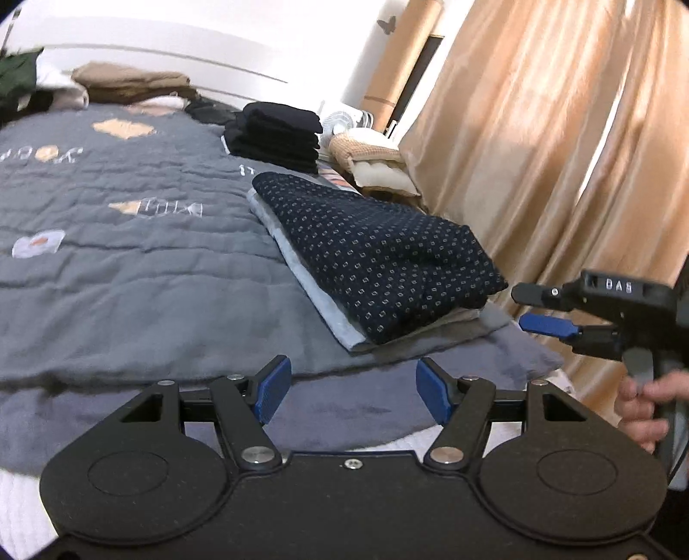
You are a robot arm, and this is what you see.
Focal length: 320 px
The depth of the surface at (377, 167) exceeds that of the surface at (576, 177) by 61 cm.
The 3D distance between the surface at (237, 441) and the grey quilted bed @ (128, 267) comes to 26 cm.
Between the surface at (277, 216) and the grey quilted bed @ (128, 267), the one that lies farther from the camera is the surface at (277, 216).
